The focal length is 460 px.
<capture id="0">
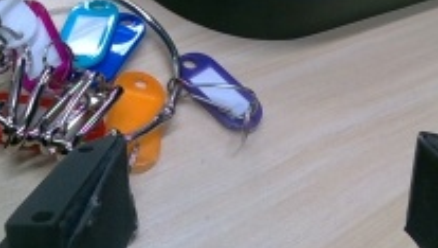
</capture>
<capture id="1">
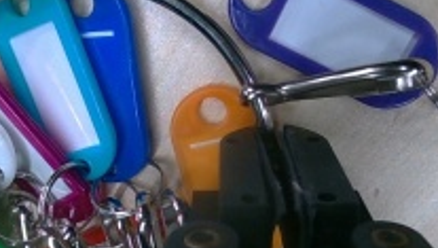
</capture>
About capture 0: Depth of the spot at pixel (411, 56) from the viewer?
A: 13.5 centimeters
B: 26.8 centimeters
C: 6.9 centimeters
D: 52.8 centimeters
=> B
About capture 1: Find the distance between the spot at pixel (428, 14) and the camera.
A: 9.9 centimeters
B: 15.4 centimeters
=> A
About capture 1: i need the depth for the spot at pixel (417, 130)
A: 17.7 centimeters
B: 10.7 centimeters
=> B
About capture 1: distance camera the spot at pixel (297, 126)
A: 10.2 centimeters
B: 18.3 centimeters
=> A
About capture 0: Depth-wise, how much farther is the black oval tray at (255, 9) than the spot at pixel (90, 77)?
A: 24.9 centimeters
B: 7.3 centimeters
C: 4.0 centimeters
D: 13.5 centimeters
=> C
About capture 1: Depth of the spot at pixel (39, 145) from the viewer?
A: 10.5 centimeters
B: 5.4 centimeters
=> A
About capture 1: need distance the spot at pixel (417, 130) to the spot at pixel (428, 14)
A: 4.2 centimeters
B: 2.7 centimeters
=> B
